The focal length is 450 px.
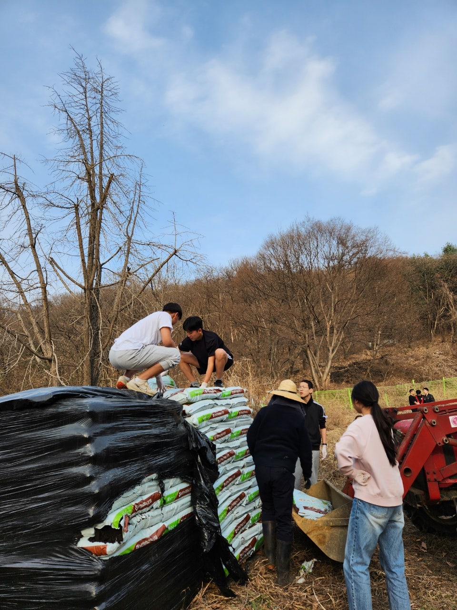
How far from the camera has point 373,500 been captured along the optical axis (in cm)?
304

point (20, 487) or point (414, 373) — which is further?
point (414, 373)

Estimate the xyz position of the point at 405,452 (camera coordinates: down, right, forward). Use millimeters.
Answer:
(1300, 1559, 3984)

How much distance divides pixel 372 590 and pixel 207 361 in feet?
9.66

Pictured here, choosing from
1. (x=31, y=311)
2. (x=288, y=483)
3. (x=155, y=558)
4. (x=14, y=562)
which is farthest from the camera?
(x=31, y=311)

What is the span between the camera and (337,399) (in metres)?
17.8

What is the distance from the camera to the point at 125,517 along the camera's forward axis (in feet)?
8.43

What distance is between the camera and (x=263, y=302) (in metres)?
22.8

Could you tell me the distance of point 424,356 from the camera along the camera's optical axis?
24.0 m

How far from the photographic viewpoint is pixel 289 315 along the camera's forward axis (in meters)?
22.4

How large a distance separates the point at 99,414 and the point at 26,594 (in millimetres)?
974

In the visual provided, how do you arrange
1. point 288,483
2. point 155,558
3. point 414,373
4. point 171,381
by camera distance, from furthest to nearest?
point 414,373 → point 171,381 → point 288,483 → point 155,558

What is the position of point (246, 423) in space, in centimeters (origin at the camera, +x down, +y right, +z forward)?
(128, 19, 492)

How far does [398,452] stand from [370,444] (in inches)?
37.6

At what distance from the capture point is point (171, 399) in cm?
384

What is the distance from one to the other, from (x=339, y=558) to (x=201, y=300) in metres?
12.2

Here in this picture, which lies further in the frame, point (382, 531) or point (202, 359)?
point (202, 359)

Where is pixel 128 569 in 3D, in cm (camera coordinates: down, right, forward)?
(150, -57, 258)

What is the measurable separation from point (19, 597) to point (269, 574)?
85.8 inches

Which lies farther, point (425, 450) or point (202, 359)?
point (202, 359)

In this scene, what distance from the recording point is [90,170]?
700 centimetres

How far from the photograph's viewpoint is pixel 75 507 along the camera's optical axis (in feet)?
7.94

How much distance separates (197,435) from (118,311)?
12.8 ft
